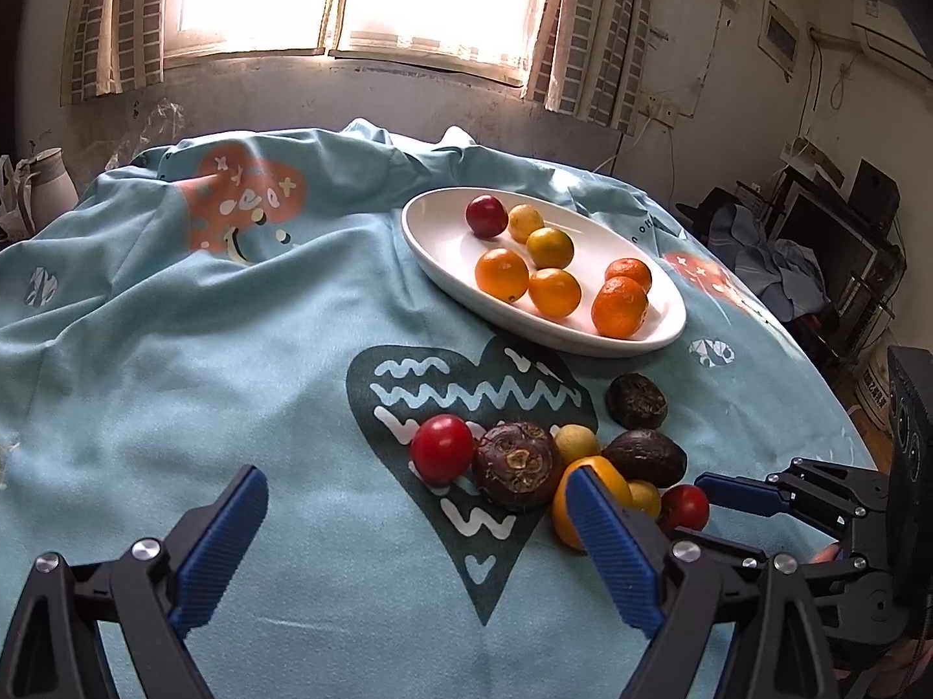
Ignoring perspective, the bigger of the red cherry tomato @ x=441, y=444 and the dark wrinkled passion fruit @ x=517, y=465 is the dark wrinkled passion fruit.
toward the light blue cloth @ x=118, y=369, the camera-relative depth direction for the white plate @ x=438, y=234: closer
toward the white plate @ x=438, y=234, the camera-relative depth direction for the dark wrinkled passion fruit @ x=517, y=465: farther
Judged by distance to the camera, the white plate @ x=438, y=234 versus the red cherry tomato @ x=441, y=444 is farther.
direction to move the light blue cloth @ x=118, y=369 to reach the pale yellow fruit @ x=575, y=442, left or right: right
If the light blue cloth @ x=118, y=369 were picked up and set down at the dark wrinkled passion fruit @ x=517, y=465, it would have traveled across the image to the right.
